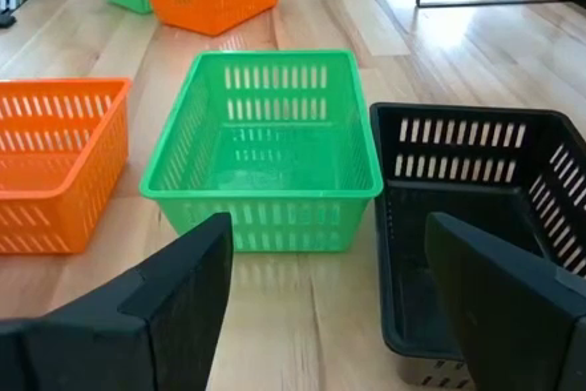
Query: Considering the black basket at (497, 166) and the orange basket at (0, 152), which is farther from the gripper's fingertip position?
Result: the orange basket
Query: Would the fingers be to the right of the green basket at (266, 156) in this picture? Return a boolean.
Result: true
